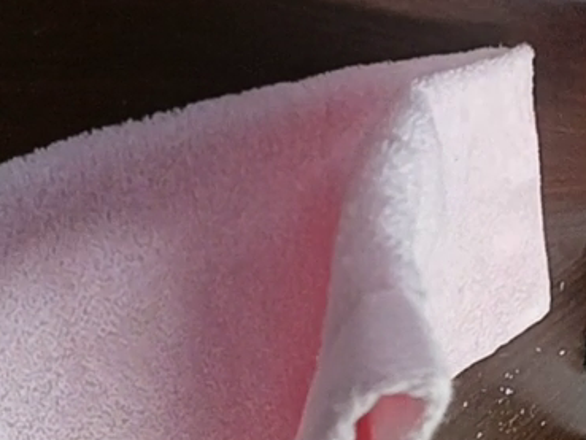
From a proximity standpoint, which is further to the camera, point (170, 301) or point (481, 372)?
point (481, 372)

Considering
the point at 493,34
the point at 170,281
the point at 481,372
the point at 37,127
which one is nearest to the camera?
the point at 37,127

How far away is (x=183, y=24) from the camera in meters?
0.15

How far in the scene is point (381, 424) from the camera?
0.269ft

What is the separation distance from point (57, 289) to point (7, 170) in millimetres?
35

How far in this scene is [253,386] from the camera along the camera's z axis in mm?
177

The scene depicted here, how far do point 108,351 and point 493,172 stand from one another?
0.20m

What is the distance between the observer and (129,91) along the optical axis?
146mm

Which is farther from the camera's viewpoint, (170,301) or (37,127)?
(170,301)

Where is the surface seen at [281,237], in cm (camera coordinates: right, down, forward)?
(-0.4, 0.6, 17.9)

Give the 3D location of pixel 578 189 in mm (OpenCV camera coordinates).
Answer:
(228, -25, 385)

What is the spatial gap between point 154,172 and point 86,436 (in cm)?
8.1

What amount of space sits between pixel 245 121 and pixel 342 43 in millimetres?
58

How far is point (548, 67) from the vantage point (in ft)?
1.07

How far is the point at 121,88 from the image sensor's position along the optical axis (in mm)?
145

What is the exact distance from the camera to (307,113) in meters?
0.18

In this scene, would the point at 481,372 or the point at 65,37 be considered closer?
the point at 65,37

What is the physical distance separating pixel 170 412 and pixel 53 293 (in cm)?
5.4

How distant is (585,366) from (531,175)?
0.29 meters

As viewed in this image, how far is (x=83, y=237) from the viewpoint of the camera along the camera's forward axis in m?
0.14

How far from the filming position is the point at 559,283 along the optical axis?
1.241 ft

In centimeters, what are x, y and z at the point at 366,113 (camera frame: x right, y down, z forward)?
(2.7, -4.0, 19.7)

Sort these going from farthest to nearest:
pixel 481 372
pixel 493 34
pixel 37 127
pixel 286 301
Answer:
1. pixel 481 372
2. pixel 493 34
3. pixel 286 301
4. pixel 37 127
